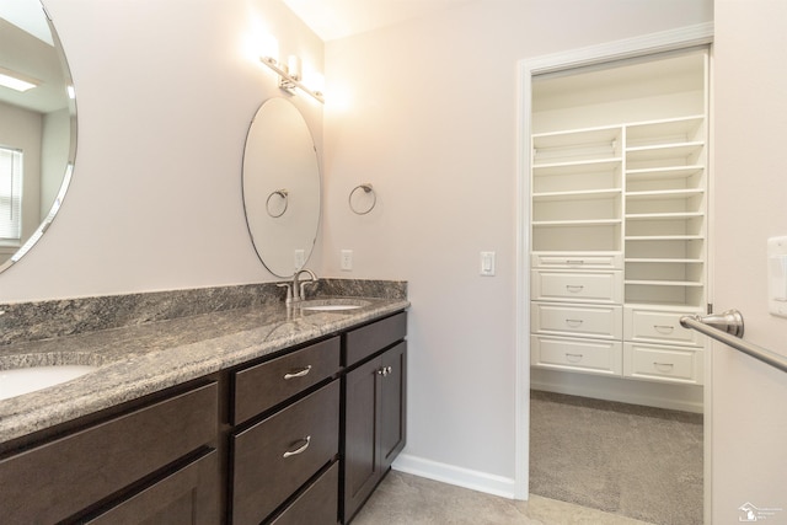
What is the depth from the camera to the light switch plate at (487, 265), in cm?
174.9
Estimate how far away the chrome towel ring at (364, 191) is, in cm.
204.1
